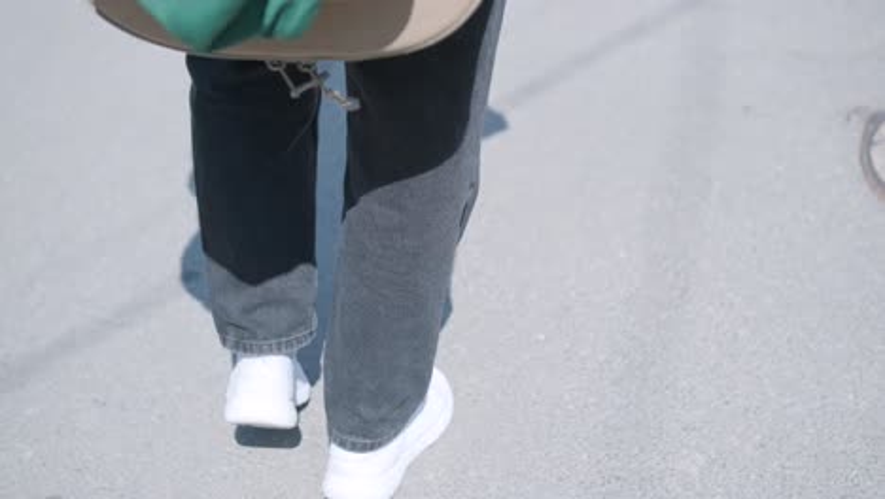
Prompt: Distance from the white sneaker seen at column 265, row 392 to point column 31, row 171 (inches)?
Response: 39.9

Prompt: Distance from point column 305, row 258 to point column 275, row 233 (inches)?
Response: 3.1

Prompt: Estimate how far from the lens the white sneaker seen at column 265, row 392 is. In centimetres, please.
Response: 224.4

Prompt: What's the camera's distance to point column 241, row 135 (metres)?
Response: 2.066

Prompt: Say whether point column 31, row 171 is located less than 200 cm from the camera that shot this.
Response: No.

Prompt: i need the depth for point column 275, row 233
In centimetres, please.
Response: 214.9

